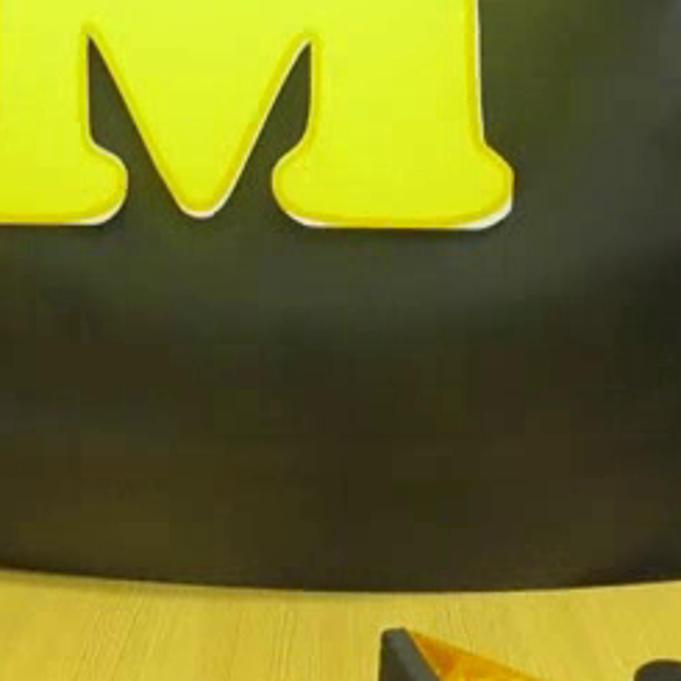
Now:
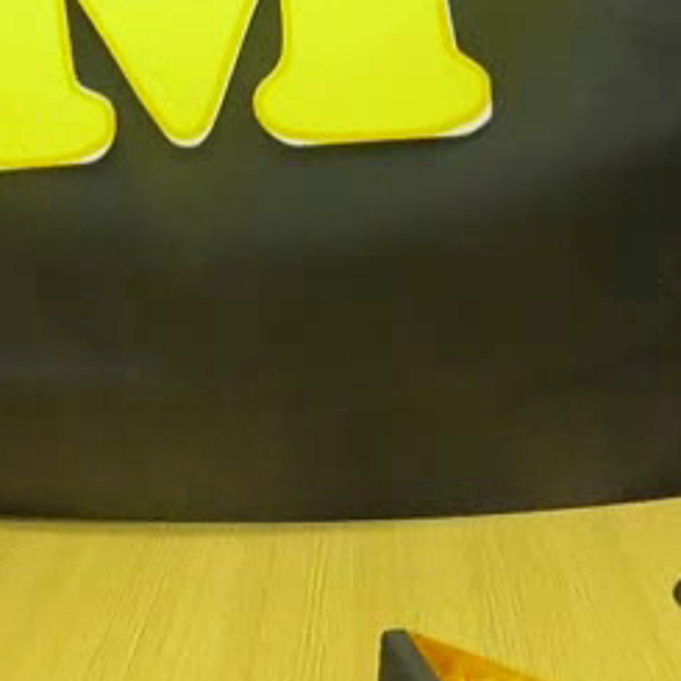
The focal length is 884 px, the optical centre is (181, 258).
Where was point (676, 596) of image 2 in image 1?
[636, 680]
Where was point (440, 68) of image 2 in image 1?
[464, 159]
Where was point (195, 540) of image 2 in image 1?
[159, 601]
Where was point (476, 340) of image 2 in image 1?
[463, 426]
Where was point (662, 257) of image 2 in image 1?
[655, 355]
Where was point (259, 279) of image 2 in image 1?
[254, 352]
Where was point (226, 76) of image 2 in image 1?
[247, 148]
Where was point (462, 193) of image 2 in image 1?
[470, 285]
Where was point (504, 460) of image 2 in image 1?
[475, 541]
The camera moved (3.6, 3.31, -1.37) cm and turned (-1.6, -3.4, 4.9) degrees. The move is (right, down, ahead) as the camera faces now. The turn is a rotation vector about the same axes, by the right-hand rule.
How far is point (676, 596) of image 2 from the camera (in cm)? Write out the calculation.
In image 1: (636, 680)
Lens distortion: too large to triangulate
Depth ≈ 51.4 cm
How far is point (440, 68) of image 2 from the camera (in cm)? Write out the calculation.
In image 1: (464, 159)
Lens distortion: too large to triangulate
Depth ≈ 53.3 cm
